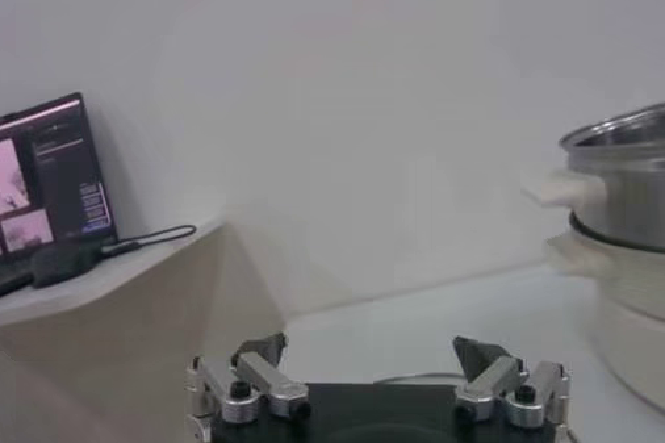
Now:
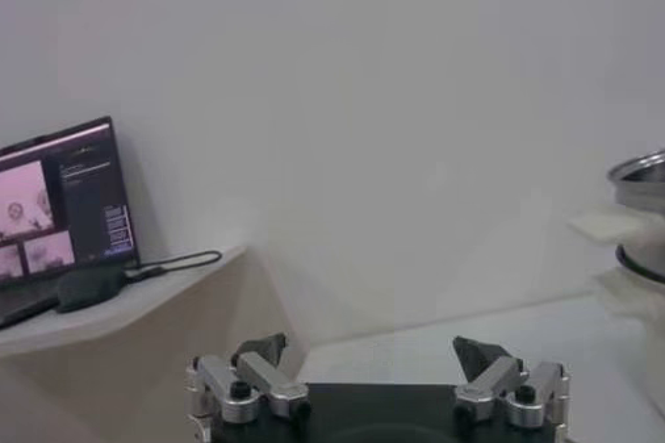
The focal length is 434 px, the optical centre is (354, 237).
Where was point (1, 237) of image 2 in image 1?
out of view
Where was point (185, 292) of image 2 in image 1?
[165, 267]
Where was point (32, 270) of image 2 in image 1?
[10, 248]
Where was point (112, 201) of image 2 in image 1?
[87, 178]
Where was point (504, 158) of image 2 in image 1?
[474, 128]
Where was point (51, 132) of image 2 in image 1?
[21, 109]
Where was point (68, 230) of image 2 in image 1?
[45, 209]
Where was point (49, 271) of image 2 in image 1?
[27, 249]
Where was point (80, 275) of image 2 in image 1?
[54, 251]
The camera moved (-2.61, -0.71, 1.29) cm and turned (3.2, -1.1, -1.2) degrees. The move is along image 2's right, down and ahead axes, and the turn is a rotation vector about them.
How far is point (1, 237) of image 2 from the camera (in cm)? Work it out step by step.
Match in image 1: out of view, so can't triangulate
Estimated depth ≈ 76.7 cm
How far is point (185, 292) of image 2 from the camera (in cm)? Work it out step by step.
Match in image 1: (165, 267)
Lens distortion: small
Without the rotation = (165, 267) rotated by (-3.2, 1.1, 1.2) degrees = (173, 287)
Parallax in x = 173 - 185 = -12 px
Pixels from centre = 173 - 354 = -181 px
Depth = (focal length * move right - pixels from centre * move ahead) / parallax = (434 * (-2.61) - (-181) * 1.29) / (-12) = (-1132.74 - (-233.49)) / (-12) = -899.25 / (-12) = 74.9 cm
